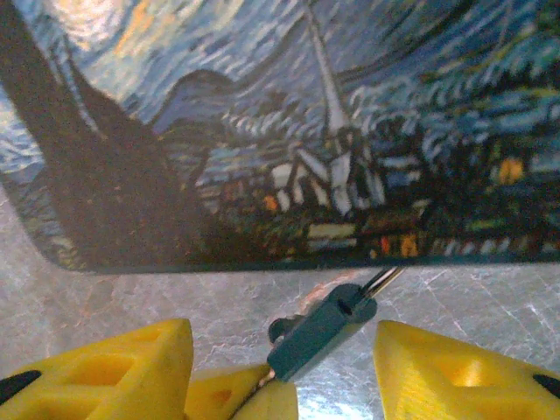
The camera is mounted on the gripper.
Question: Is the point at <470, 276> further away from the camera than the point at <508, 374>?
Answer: Yes.

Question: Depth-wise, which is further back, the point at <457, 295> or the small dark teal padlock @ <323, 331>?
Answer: point at <457, 295>

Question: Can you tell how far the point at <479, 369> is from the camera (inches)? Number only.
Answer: 2.7

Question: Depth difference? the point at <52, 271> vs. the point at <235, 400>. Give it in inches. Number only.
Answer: 6.5

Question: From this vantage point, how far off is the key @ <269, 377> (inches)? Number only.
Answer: 3.7

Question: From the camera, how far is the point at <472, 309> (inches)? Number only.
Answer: 5.2

